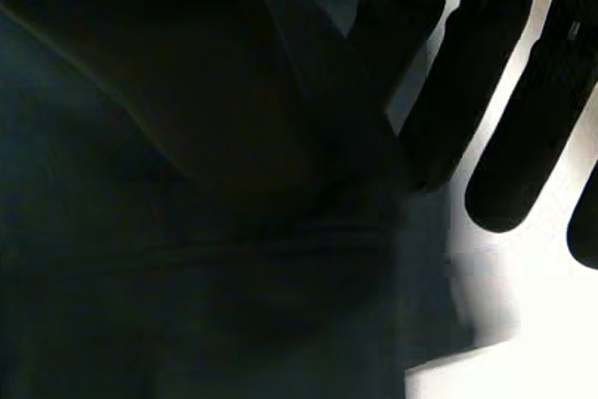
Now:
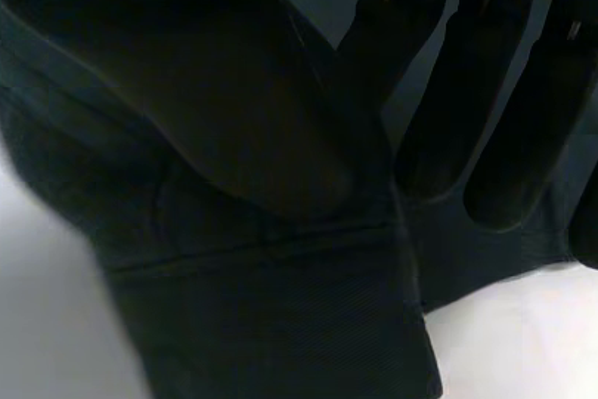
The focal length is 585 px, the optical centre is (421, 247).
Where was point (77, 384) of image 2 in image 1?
out of view
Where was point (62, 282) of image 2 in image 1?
out of view
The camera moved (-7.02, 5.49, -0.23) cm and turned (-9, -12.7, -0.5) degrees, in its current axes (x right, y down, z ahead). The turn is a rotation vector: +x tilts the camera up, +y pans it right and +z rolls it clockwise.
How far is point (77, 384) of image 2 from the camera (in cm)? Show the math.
Same point in image 1: out of view, so can't triangulate
Depth by eye ≈ 14.4 cm
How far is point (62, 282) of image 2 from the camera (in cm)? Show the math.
Same point in image 1: out of view, so can't triangulate
Depth by eye ≈ 14.9 cm
